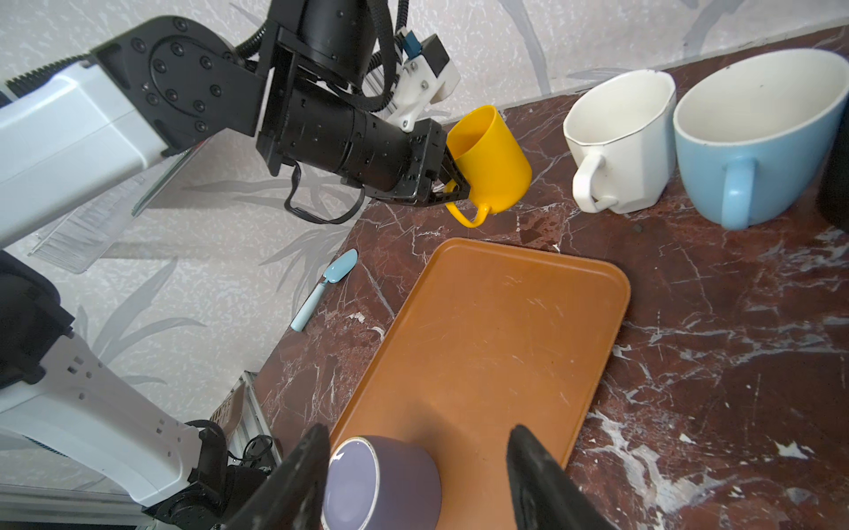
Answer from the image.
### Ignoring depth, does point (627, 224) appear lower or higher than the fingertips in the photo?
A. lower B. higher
B.

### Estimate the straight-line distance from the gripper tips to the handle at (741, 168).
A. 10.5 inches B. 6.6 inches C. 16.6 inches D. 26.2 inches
A.

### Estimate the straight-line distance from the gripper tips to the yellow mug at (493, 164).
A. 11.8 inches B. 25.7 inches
A.

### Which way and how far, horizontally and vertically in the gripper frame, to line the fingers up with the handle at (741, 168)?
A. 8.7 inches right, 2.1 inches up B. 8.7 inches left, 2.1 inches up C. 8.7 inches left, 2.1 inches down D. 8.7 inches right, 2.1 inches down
A.

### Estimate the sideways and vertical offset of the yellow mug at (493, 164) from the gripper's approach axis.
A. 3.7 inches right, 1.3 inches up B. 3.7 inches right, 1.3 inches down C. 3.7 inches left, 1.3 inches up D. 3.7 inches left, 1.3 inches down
A.

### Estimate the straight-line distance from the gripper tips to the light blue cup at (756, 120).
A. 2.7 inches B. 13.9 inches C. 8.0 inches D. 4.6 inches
B.

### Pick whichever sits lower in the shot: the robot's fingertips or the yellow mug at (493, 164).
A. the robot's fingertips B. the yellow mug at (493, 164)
A.

